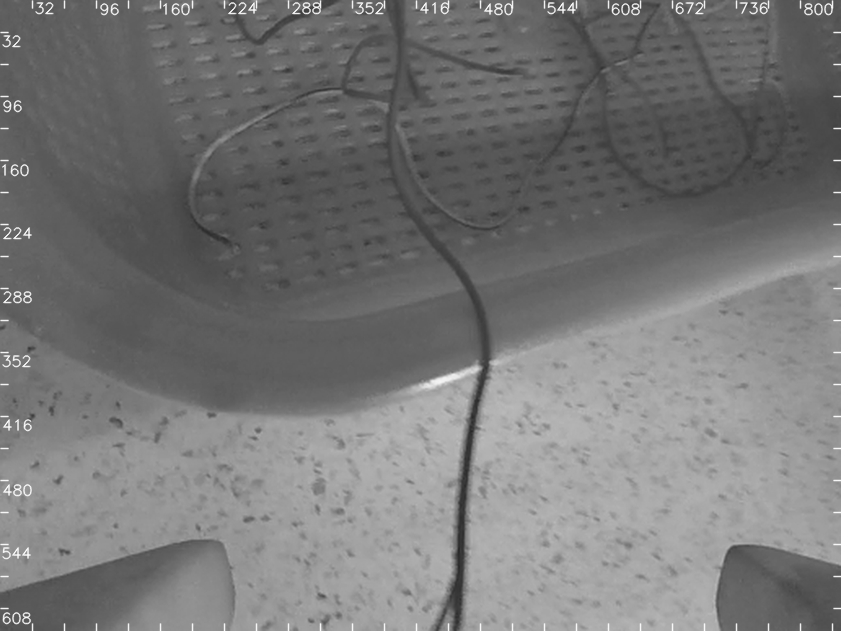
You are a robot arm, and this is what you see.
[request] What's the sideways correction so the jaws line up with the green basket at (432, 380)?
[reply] Should be 0.3 inches to the left.
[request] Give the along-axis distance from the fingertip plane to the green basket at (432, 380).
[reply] 1.1 inches ahead.
